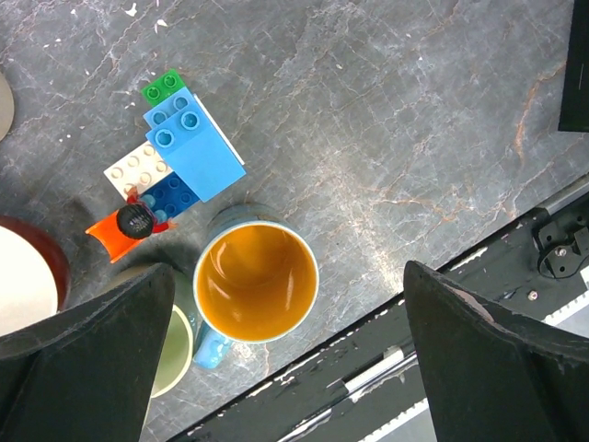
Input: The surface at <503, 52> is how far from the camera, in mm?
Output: Approximately 387 millimetres.
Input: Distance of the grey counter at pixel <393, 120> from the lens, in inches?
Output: Approximately 15.0 inches.
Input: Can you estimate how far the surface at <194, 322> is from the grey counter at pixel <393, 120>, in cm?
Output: Approximately 25.6 centimetres.
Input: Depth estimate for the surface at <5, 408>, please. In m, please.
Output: Approximately 0.061 metres.
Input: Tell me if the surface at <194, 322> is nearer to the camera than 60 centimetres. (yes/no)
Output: Yes.
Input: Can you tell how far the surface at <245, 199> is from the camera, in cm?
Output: Approximately 37.1 centimetres.
